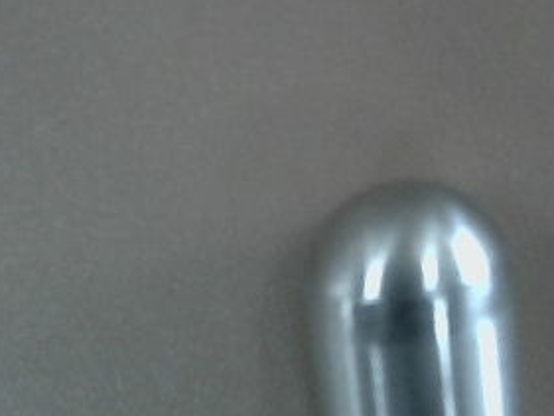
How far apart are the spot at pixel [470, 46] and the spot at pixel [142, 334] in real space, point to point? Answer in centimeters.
approx. 6.1 centimeters
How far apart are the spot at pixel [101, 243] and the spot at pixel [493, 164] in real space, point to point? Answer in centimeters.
approx. 5.3 centimeters
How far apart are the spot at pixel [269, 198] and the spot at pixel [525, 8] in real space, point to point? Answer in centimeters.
approx. 4.0 centimeters
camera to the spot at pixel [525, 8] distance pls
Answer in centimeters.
approx. 10.6 centimeters
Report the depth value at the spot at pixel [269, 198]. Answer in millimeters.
approx. 120 millimeters
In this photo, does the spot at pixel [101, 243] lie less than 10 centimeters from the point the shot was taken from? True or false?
false
